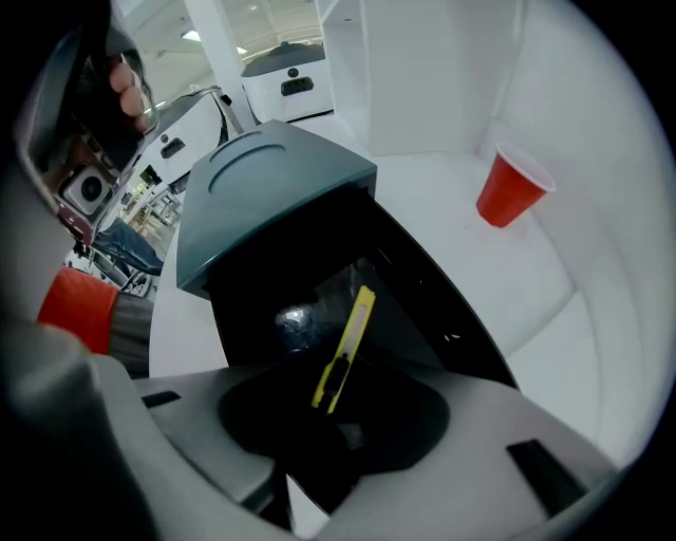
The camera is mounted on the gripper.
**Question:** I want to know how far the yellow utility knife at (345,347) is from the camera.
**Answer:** 10.2 centimetres.

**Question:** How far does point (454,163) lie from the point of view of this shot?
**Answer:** 18.7 centimetres.

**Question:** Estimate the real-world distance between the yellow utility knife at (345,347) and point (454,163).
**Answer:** 28.9 centimetres.

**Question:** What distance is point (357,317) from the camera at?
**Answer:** 9.9 centimetres.

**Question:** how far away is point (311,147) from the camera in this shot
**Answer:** 12.7 centimetres.

